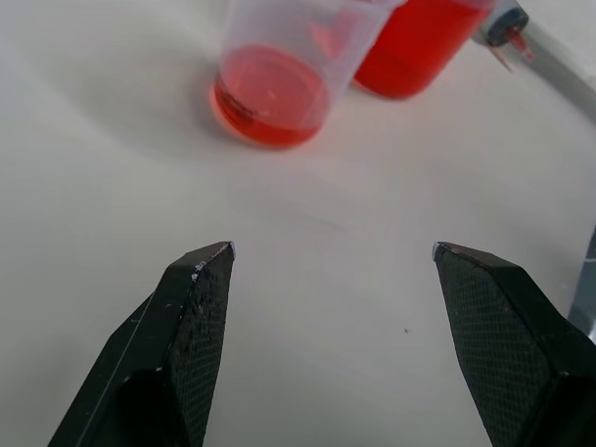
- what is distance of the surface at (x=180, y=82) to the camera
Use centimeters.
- Close to 21.2 centimeters.
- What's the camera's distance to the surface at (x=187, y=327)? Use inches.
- Roughly 2.6 inches from the viewpoint.
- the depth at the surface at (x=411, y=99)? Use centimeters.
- Estimated at 28.5 centimeters.
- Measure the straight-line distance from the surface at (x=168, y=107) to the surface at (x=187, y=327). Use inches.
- 6.5 inches or so.
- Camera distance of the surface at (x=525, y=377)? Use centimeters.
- I'd estimate 6.3 centimeters.
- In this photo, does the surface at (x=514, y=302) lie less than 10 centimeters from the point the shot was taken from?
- yes
